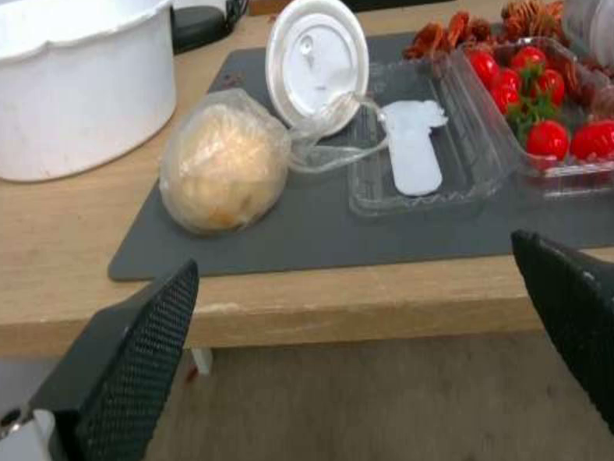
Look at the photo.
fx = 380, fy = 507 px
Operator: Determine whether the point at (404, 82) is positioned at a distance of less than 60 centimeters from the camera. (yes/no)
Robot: yes
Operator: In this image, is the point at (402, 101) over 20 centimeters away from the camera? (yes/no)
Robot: yes
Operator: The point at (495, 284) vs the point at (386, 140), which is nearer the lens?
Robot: the point at (495, 284)
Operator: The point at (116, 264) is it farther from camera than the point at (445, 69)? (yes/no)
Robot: no
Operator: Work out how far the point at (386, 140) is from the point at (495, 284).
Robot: Approximately 13.8 centimeters.
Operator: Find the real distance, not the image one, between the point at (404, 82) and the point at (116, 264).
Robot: Somewhere around 29.6 centimeters.
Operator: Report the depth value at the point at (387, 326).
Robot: Around 21.5 centimeters.
